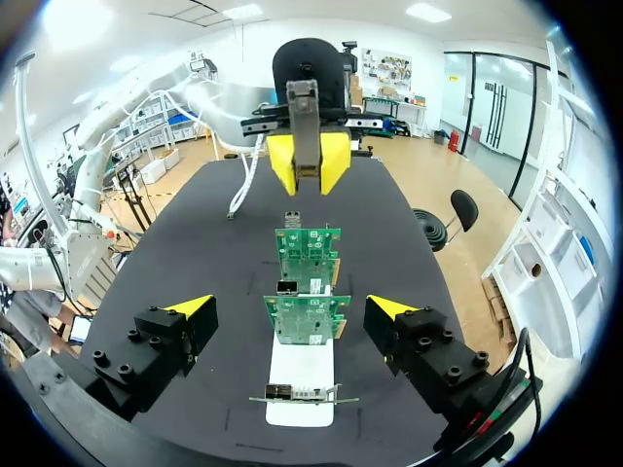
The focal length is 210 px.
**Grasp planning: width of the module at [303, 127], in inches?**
0.5in

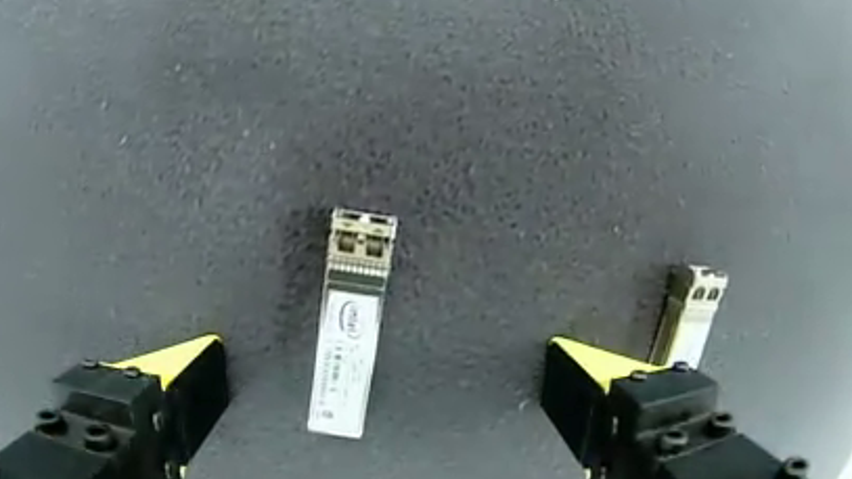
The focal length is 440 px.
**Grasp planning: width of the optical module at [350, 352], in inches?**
0.5in

